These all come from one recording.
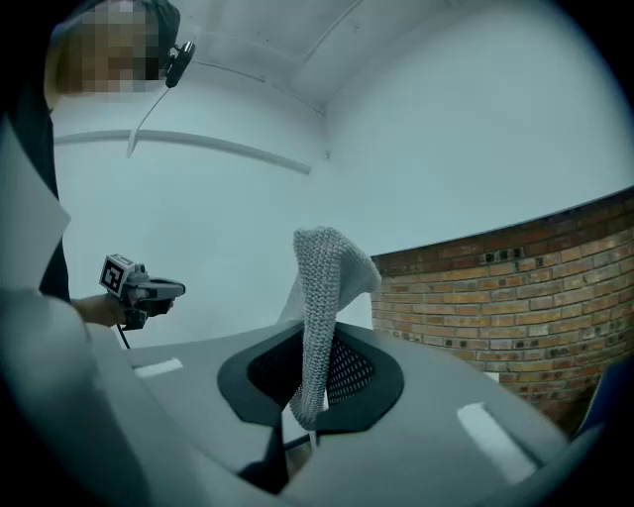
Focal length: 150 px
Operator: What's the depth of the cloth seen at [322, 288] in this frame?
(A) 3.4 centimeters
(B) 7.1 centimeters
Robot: B
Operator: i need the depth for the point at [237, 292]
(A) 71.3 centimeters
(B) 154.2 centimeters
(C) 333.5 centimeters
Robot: A
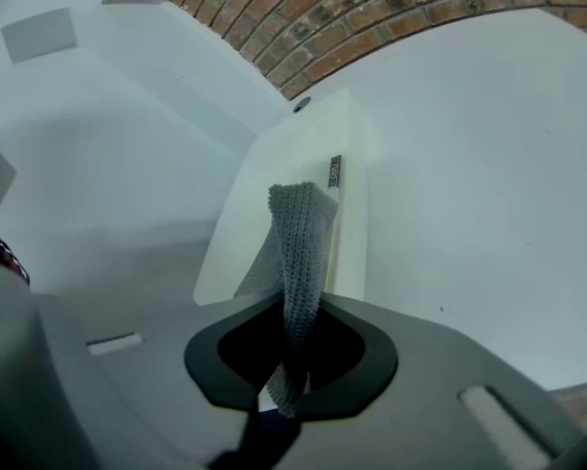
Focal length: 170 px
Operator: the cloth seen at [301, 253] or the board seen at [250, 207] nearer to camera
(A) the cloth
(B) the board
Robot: A
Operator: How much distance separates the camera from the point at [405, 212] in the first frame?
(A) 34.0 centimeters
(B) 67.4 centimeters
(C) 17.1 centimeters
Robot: B
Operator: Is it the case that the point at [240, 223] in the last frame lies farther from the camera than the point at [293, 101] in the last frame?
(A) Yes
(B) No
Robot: B
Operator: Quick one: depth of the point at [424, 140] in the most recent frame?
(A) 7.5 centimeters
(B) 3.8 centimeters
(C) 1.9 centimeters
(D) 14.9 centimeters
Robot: D
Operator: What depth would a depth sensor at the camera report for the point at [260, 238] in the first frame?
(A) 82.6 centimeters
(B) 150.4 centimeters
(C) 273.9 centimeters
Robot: A
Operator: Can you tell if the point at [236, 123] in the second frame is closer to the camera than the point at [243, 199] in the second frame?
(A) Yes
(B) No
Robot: B
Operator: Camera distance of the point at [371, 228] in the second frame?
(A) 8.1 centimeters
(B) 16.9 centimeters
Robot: B
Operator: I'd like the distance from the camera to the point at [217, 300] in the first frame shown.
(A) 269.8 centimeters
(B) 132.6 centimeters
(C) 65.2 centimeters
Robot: C
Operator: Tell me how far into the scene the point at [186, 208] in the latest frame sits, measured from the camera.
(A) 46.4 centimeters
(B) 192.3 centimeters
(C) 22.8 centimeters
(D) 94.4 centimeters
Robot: A
